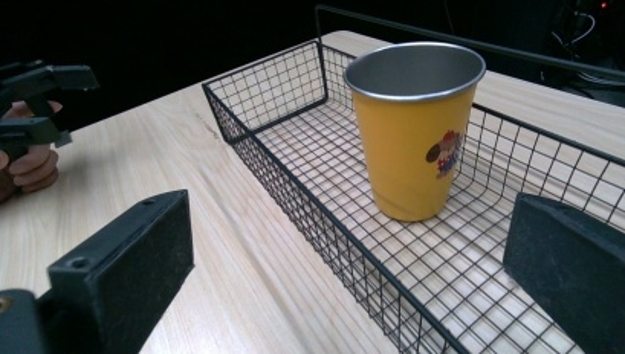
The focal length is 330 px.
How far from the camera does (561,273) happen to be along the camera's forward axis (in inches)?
2.80

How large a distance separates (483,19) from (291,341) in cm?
162.3

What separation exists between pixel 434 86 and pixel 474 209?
3.99 inches

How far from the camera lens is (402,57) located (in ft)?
0.787

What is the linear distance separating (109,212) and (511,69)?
1.607m

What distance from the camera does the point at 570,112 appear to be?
336mm

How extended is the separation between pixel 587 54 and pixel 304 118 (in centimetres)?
176.2

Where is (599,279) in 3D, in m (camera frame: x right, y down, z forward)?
(0.055, 0.020, 0.063)

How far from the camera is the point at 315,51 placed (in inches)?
23.30

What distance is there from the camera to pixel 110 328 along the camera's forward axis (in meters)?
0.058

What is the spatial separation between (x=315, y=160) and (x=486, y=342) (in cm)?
21.5

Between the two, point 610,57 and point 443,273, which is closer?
point 443,273

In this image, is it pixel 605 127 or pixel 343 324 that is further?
pixel 605 127

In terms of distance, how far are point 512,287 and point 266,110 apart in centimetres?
34.1

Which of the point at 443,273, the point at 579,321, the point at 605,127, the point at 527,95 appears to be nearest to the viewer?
the point at 579,321

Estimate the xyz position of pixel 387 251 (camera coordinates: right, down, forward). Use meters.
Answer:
(0.055, 0.054, 0.243)

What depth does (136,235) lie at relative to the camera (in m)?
0.066

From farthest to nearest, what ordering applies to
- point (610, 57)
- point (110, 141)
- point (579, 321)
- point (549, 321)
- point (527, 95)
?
point (610, 57), point (110, 141), point (527, 95), point (549, 321), point (579, 321)

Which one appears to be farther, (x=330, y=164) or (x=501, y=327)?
(x=330, y=164)

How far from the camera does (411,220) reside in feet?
0.841

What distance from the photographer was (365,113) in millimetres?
204

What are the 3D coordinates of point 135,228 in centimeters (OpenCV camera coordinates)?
(-3.6, 1.0, 6.8)

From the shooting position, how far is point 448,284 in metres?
0.216
